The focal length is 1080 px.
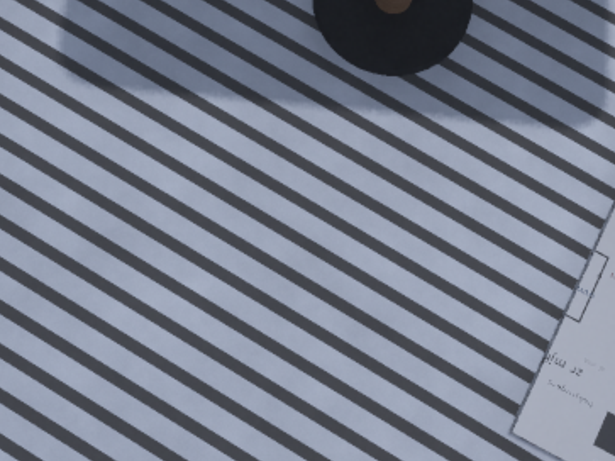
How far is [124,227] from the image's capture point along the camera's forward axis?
64.0 centimetres

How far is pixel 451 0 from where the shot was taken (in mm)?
662

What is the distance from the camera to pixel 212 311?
633 millimetres

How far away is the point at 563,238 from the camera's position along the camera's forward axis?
647mm

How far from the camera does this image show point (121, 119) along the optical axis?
651 mm

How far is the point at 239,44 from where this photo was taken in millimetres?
661
